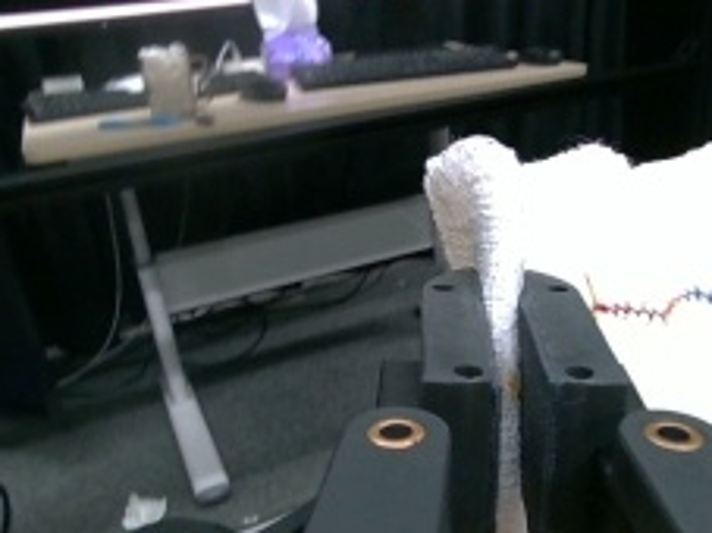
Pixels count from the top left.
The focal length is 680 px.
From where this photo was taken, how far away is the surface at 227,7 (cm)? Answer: Approximately 147.5 centimetres.
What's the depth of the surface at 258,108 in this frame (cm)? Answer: The surface at 258,108 sits about 118.4 centimetres away.
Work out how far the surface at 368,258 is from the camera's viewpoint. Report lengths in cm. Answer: Maybe 179.1 centimetres.
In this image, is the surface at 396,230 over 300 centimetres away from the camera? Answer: no
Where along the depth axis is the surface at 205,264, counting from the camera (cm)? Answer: Roughly 161.2 centimetres.
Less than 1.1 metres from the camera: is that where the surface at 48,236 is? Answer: no
